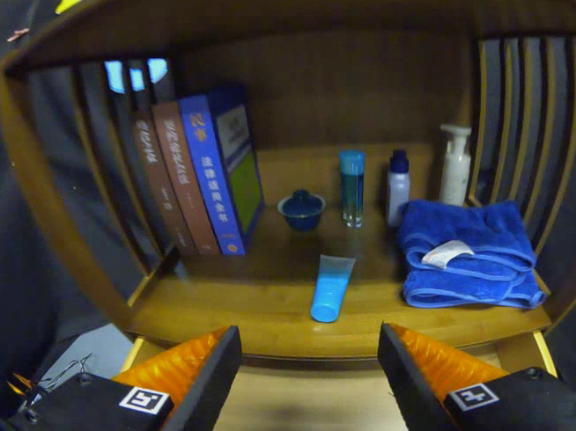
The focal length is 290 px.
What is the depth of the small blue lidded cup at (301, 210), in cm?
47.9
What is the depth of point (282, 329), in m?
0.293
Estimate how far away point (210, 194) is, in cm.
36.8
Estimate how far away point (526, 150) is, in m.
0.298
